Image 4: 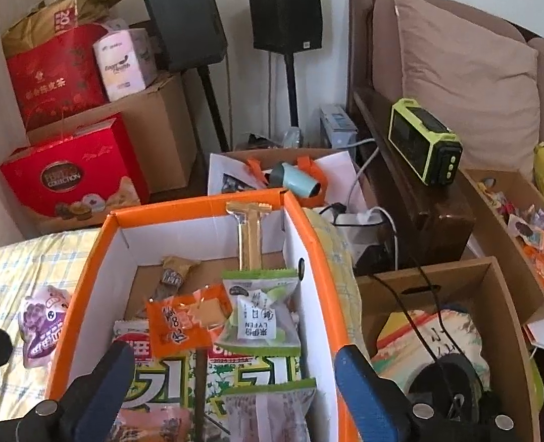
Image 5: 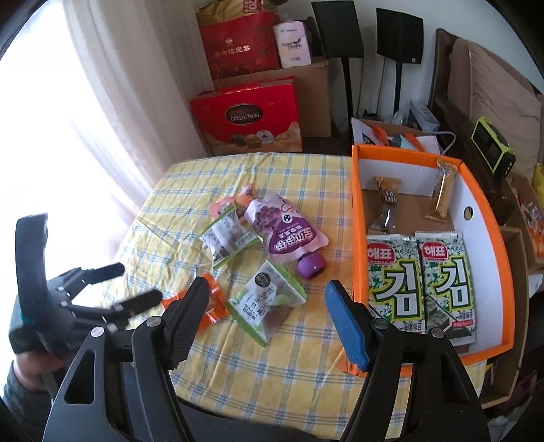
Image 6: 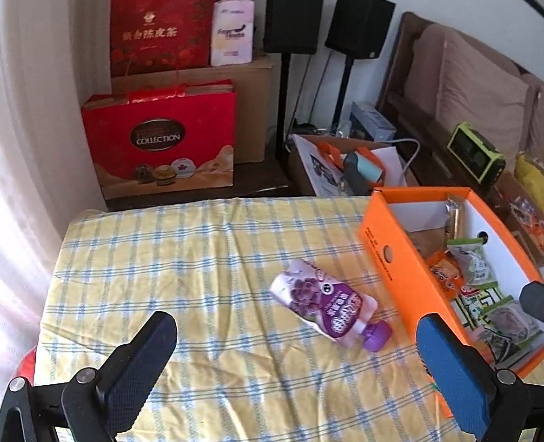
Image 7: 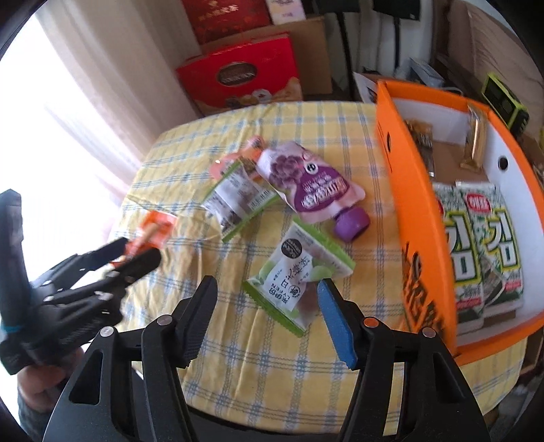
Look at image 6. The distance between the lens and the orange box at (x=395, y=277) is 27.0 centimeters.
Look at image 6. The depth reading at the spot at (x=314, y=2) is 55.2 centimeters.
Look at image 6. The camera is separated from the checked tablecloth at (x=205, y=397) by 20.0 centimeters.
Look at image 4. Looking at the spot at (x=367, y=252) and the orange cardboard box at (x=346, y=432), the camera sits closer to the orange cardboard box at (x=346, y=432).
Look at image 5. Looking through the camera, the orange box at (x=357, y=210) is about 17.4 centimeters away.
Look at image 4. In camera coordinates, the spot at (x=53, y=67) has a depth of 50.7 centimeters.
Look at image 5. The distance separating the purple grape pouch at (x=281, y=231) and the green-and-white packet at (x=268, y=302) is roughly 8.4 centimeters.
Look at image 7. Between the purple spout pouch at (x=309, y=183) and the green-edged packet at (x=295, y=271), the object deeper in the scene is the purple spout pouch.
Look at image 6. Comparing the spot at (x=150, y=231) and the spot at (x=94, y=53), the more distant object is the spot at (x=94, y=53).
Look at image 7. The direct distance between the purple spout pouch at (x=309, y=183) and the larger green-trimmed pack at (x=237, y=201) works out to 6.7 centimeters.
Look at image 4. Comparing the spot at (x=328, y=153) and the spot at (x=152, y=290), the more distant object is the spot at (x=328, y=153).
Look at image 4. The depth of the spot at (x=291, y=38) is 71.2 centimeters.
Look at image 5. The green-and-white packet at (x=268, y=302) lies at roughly 20.0 centimeters from the camera.
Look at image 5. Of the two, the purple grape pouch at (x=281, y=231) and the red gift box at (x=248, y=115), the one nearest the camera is the purple grape pouch.
